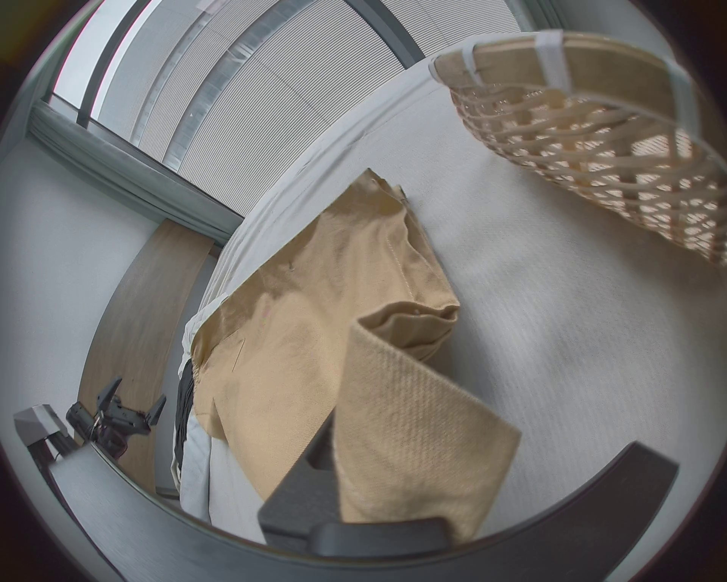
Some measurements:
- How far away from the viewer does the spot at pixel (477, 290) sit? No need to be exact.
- 9 centimetres
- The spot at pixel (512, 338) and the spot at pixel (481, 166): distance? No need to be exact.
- 13 centimetres
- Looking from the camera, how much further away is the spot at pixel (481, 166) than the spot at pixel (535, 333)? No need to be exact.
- 5 centimetres
